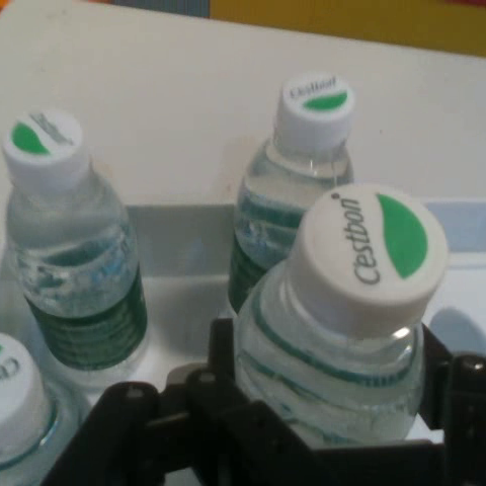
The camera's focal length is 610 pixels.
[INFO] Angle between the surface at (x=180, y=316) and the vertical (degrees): 89
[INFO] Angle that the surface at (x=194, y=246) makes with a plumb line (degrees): 0
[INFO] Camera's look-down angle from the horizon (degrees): 52
